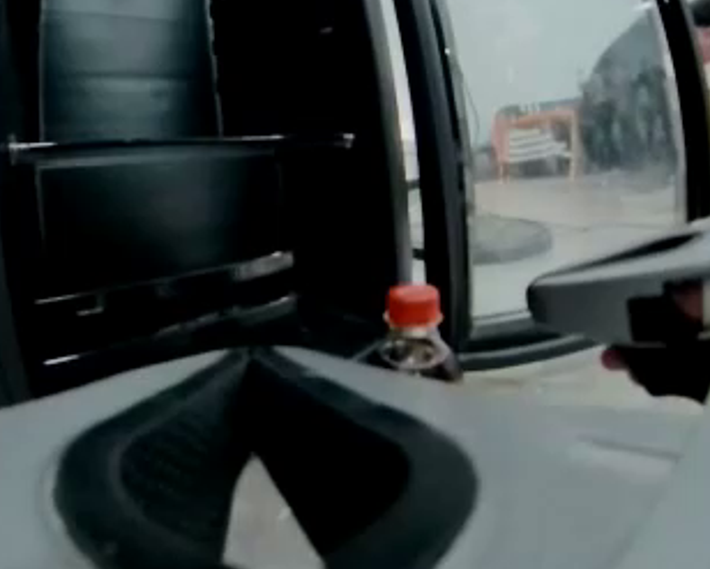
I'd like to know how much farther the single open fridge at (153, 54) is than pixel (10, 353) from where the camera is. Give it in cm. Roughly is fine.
24 centimeters.
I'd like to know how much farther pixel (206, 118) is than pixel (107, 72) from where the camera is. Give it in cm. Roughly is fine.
13 centimeters.
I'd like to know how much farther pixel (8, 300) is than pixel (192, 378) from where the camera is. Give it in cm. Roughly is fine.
3 centimeters.
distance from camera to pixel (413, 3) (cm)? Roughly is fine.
25 centimeters.
